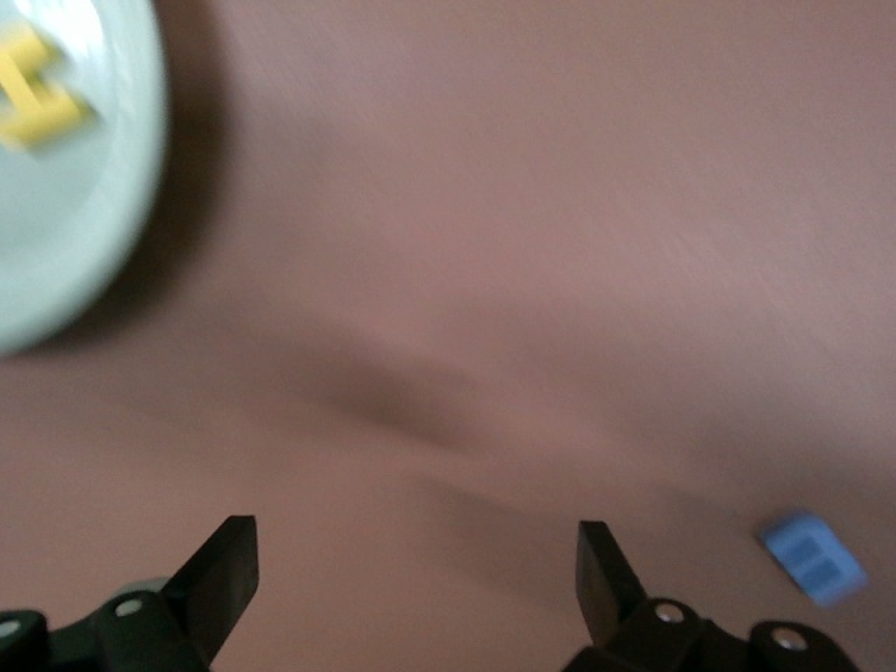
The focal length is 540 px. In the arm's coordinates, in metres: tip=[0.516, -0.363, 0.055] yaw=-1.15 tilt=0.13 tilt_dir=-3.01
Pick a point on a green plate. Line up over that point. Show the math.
Green plate: pixel (84, 268)
Going straight down, the gripper lands at: (433, 458)
Error right in the image ≈ -0.116 m
Error up in the image ≈ 0.084 m
Image right, in the arm's axes = (cos(yaw), sin(yaw)) = (cos(-1.15), sin(-1.15)) = (0.408, -0.913)
Image up, in the arm's axes = (-sin(yaw), cos(yaw)) = (0.913, 0.408)
Move = error right * image right + error up * image up = -0.116 * (0.408, -0.913) + 0.084 * (0.913, 0.408) = (0.029, 0.140) m
Target = tip + move = (0.516, -0.363) + (0.029, 0.140) = (0.545, -0.223) m
Distance to move = sqrt(0.029^2 + 0.140^2) = 0.143 m
Lined up before moving (within 0.02 m)? 0.143 >= 0.02, so no
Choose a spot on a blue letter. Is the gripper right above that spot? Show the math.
Blue letter: pixel (815, 557)
Going straight down, the gripper lands at: (433, 458)
Error right in the image ≈ 0.158 m
Error up in the image ≈ -0.042 m
Image right, in the arm's axes = (cos(yaw), sin(yaw)) = (cos(-1.15), sin(-1.15)) = (0.408, -0.913)
Image up, in the arm's axes = (-sin(yaw), cos(yaw)) = (0.913, 0.408)
Move = error right * image right + error up * image up = 0.158 * (0.408, -0.913) + (-0.042) * (0.913, 0.408) = (0.026, -0.161) m
Target = tip + move = (0.516, -0.363) + (0.026, -0.161) = (0.542, -0.524) m
Distance to move = sqrt(0.026^2 + (-0.161)^2) = 0.163 m
Lined up (within 0.02 m)? 0.163 >= 0.02, so no
